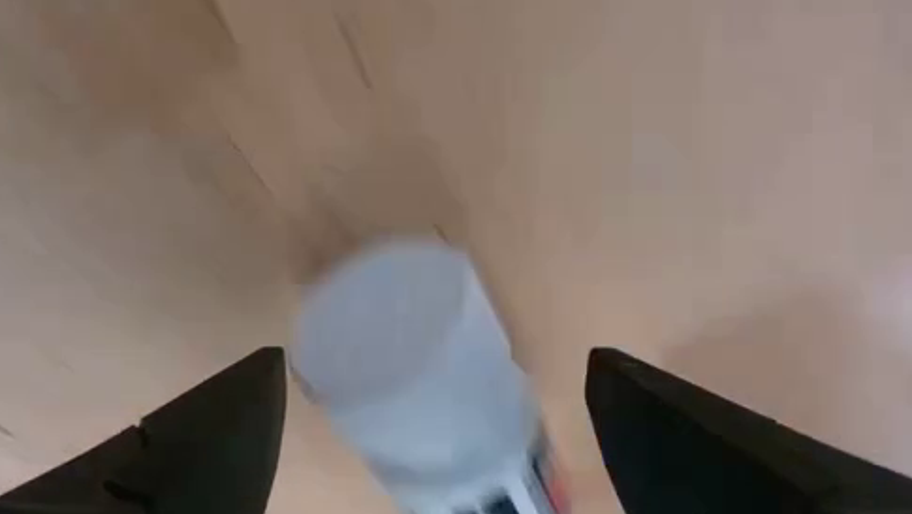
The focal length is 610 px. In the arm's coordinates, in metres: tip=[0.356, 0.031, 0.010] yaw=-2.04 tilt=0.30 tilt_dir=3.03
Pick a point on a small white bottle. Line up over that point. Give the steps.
Small white bottle: at (420, 401)
Where the gripper would land: (443, 371)
Error right in the picture ≈ -0.006 m
Error up in the picture ≈ 0.003 m
Picture right, in the arm's axes = (cos(yaw), sin(yaw)) = (cos(-2.04), sin(-2.04)) = (-0.452, -0.892)
Picture up, in the arm's axes = (-sin(yaw), cos(yaw)) = (0.892, -0.452)
Move = error right · picture right + error up · picture up = -0.006 · (-0.452, -0.892) + 0.003 · (0.892, -0.452) = (0.005, 0.004) m
Goal = tip + move = (0.356, 0.031) + (0.005, 0.004) = (0.361, 0.035) m
Distance to move = √(0.005² + 0.004²) = 0.006 m
Lined up before moving (within 0.02 m)? 0.006 < 0.02, so yes
